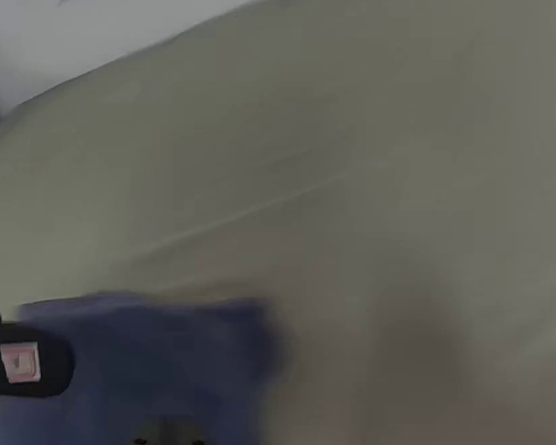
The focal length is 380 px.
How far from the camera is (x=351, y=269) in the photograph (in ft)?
0.82

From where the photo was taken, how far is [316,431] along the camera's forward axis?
0.18 m

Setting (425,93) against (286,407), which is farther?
(425,93)

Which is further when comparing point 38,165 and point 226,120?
point 38,165

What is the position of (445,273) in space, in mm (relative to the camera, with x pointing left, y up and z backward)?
(-106, -29, -228)

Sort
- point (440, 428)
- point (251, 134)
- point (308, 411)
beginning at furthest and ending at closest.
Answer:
point (251, 134) → point (308, 411) → point (440, 428)

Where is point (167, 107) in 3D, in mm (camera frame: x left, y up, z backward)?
(161, 178, -547)

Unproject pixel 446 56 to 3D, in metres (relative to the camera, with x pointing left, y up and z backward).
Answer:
(-0.200, 0.186, -0.395)

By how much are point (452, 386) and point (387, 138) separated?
0.705 feet

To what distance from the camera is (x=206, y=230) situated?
324mm

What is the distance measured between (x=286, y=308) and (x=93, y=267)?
212 millimetres

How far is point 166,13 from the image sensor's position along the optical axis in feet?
3.52

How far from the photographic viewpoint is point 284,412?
19.9cm

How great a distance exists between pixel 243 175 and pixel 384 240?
0.15 metres

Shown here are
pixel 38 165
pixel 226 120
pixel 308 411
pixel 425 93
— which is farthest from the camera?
pixel 38 165

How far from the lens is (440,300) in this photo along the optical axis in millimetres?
216

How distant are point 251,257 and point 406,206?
12.0cm

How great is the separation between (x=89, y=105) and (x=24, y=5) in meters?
0.74

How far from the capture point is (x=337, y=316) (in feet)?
0.76

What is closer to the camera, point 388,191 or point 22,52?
point 388,191

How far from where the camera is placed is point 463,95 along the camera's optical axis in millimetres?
339

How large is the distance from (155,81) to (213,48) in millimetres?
128

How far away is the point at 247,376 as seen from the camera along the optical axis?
21.1 centimetres
